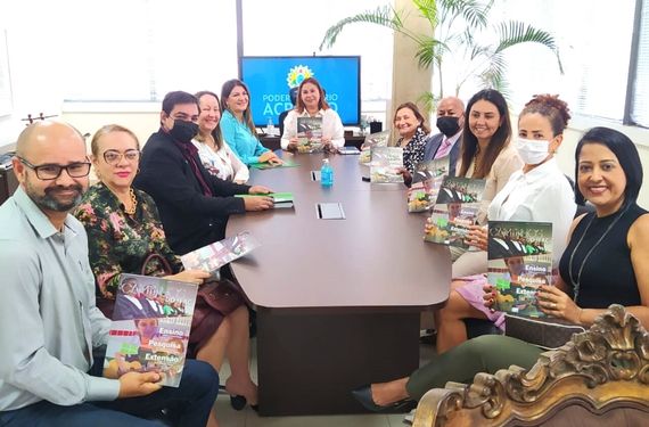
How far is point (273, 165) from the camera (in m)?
4.531
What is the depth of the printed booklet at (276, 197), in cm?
315.6
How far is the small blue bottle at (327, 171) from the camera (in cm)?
379.5
